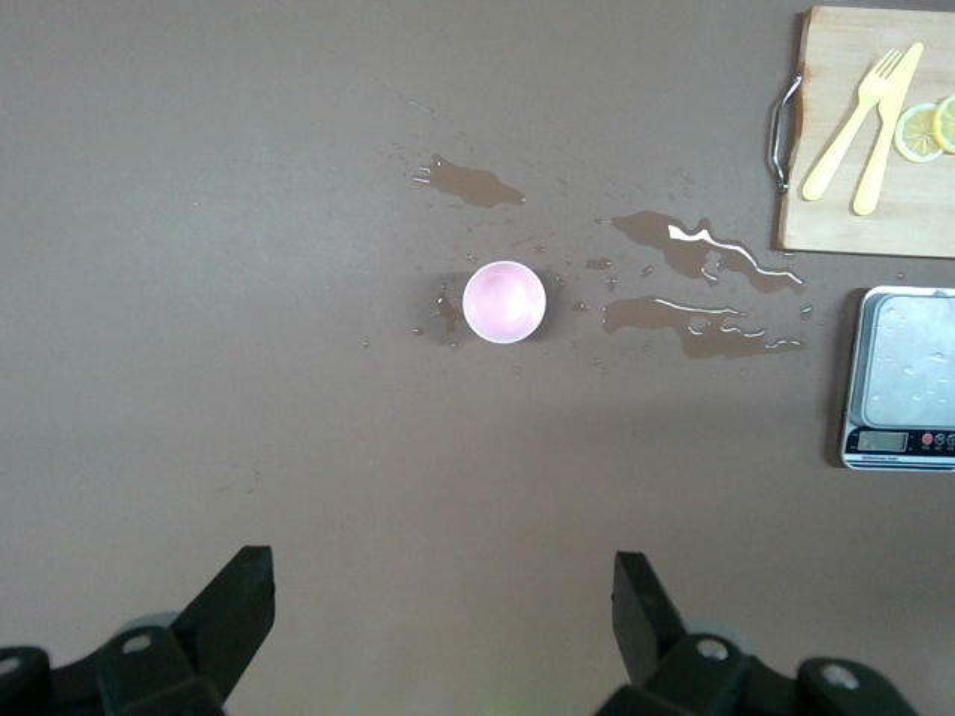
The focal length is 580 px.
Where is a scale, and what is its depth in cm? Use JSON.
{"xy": [900, 403], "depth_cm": 61.2}
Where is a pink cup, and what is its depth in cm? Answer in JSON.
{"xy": [505, 299], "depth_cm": 57.8}
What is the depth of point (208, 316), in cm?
61.6
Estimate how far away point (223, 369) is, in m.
0.625
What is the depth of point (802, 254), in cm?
62.2
